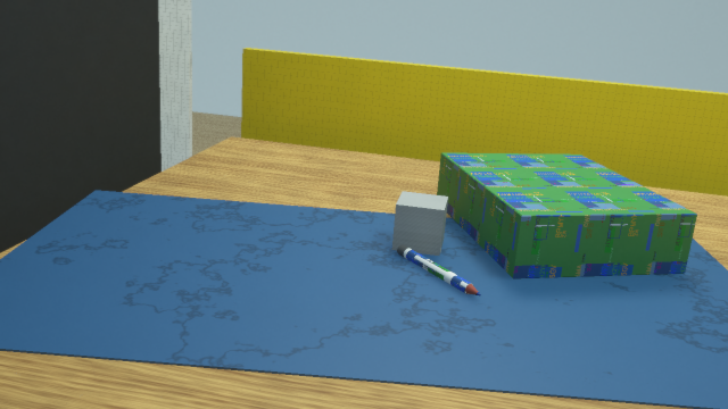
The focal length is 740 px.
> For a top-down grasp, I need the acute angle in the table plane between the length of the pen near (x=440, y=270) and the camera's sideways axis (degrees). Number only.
57
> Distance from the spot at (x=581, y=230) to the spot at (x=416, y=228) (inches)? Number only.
6.1
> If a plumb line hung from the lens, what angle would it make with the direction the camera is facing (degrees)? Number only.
72
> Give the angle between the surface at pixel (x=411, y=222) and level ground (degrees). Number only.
90
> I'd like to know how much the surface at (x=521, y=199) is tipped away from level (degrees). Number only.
0
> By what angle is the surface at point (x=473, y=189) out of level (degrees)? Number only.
90
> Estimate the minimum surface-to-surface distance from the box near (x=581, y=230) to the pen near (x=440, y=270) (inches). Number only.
2.2
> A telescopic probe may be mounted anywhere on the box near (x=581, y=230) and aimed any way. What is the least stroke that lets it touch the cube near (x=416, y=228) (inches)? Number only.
1.3
